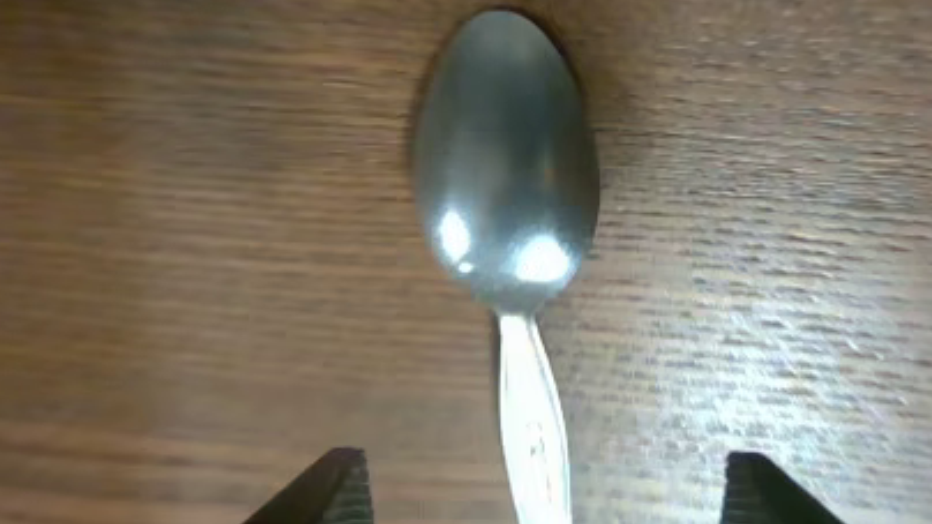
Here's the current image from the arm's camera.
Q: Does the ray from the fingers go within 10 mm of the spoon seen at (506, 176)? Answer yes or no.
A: No.
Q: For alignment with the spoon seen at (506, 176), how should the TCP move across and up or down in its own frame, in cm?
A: 0.5 cm to the left, 3.0 cm up.
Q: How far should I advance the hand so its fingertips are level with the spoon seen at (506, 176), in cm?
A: 3.1 cm.
